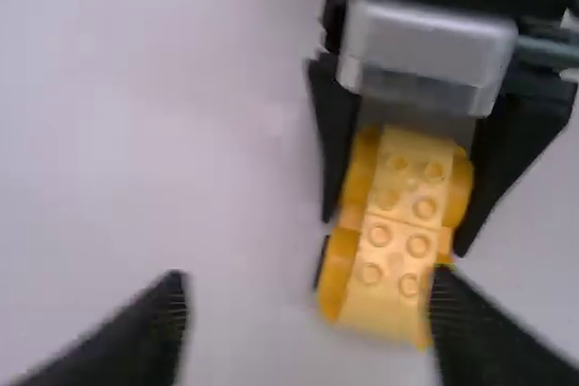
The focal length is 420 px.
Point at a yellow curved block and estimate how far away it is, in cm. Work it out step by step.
Location: (407, 188)
Endpoints: (370, 331), (420, 135)
Apparent span = √((420 − 370)² + (331 − 135)²) = 202 px
Real span ≈ 8.7 cm
Distance from the camera = focal length × real span ÷ apparent span = 420 × 8.7 ÷ 202 = 18.1 cm
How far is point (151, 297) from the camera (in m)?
0.08
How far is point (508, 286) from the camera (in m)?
0.20
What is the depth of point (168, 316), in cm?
7.7
